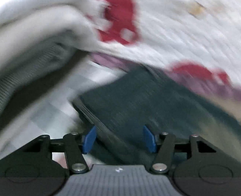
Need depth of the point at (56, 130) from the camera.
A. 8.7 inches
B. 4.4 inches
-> A.
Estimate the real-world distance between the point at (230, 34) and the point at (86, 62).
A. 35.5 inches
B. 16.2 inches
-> B.
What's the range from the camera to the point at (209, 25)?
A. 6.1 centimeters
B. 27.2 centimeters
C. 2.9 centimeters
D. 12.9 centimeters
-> B.
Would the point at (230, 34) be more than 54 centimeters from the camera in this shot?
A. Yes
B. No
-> B.
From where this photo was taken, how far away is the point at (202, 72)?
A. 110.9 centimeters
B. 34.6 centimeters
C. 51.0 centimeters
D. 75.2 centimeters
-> B.
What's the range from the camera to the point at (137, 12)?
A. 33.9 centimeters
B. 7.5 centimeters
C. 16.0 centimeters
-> A.
